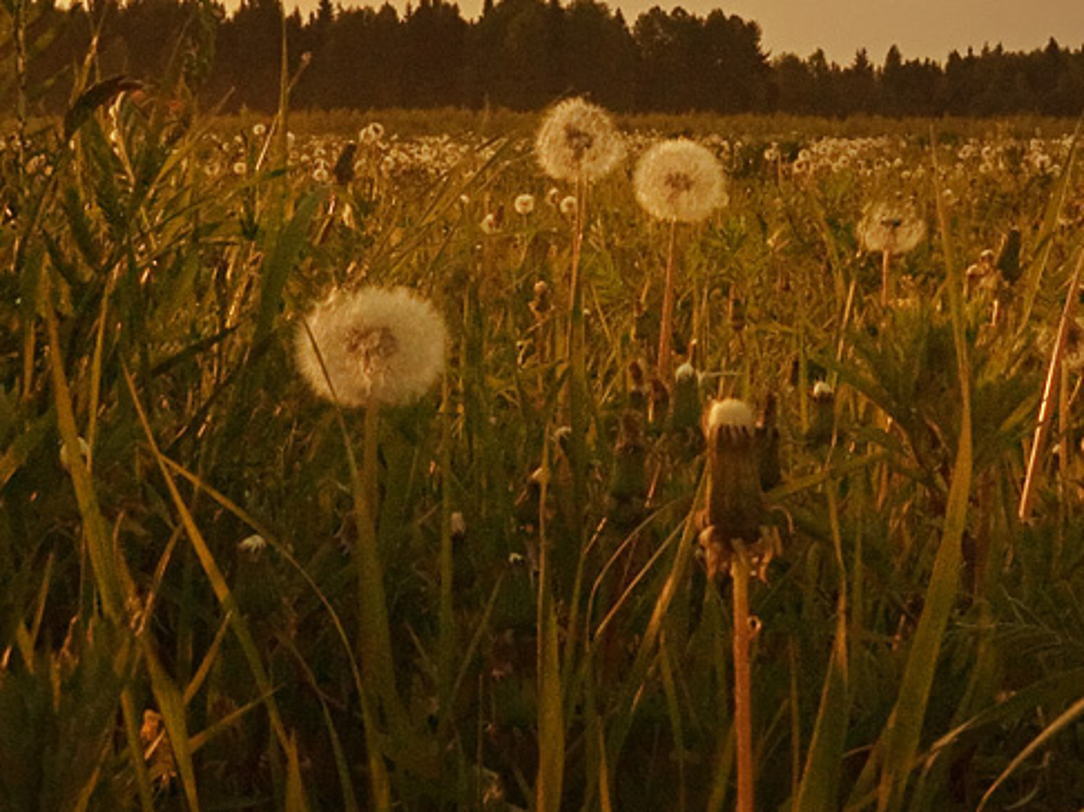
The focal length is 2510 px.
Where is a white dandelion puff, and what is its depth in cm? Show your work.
Position in the image: (373, 346)
Opposite edges: (295, 353), (447, 340)
Span in the image = sqrt((447 - 295)^2 + (353 - 340)^2) = 153 px
Actual span ≈ 4.3 cm
Depth = focal length * actual span / span in the image = 2510 * 4.3 / 153 = 70.5 cm
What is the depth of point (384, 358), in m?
0.704
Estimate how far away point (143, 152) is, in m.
0.730
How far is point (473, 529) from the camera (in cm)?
73.6
